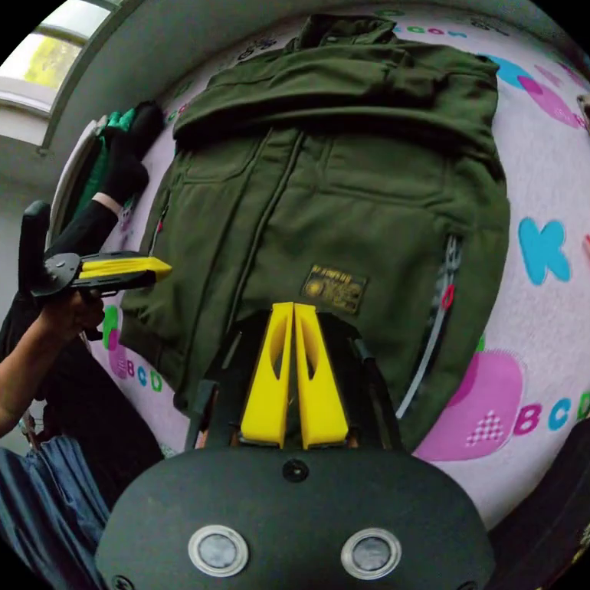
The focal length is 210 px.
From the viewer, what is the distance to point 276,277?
0.18 m

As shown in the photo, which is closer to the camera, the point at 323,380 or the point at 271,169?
the point at 323,380

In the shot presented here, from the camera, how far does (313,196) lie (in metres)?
0.17

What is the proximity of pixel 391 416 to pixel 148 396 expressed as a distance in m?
0.36

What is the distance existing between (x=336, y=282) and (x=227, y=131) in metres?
0.23

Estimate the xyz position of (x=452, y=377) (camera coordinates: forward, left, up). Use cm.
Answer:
(10.8, -10.0, -5.1)

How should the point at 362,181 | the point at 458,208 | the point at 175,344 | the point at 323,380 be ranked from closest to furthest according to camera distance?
the point at 323,380 → the point at 458,208 → the point at 362,181 → the point at 175,344

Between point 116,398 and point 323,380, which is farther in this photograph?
point 116,398

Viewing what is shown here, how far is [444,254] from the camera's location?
0.414 ft

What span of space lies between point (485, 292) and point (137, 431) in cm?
43.1

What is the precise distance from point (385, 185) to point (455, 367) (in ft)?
0.47

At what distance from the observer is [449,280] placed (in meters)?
0.12

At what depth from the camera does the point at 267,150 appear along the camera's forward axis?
19.2cm

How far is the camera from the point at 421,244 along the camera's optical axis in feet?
0.42

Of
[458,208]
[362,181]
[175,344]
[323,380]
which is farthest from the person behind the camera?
[175,344]

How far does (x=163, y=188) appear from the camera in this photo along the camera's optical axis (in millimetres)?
262

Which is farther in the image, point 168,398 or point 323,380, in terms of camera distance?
point 168,398

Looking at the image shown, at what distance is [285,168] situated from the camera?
186 millimetres

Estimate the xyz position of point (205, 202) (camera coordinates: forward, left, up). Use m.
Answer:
(0.215, 0.099, 0.103)

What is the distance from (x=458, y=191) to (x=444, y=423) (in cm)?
18.1

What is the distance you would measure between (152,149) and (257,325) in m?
0.49

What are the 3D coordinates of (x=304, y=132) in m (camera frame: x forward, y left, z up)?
(0.181, -0.009, 0.164)

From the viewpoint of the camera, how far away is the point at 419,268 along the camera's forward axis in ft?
0.42
